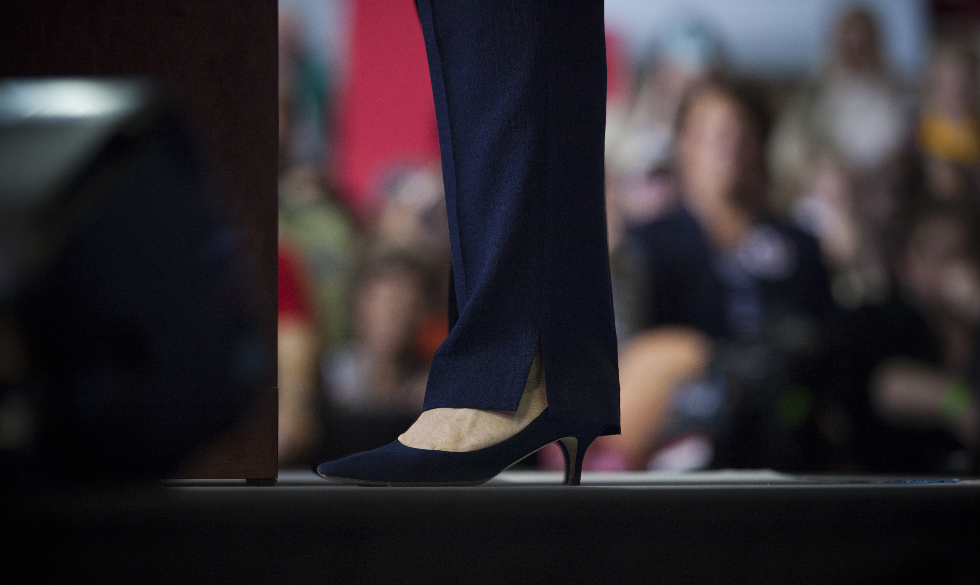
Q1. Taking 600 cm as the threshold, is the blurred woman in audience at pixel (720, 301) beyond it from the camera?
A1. No.

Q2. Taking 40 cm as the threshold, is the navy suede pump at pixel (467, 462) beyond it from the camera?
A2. Yes.

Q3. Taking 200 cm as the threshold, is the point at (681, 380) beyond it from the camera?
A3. Yes.

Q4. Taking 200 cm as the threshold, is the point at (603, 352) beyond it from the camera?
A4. No.

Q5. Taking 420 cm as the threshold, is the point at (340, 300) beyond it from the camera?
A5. No.

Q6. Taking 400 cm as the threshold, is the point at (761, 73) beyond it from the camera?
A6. No.

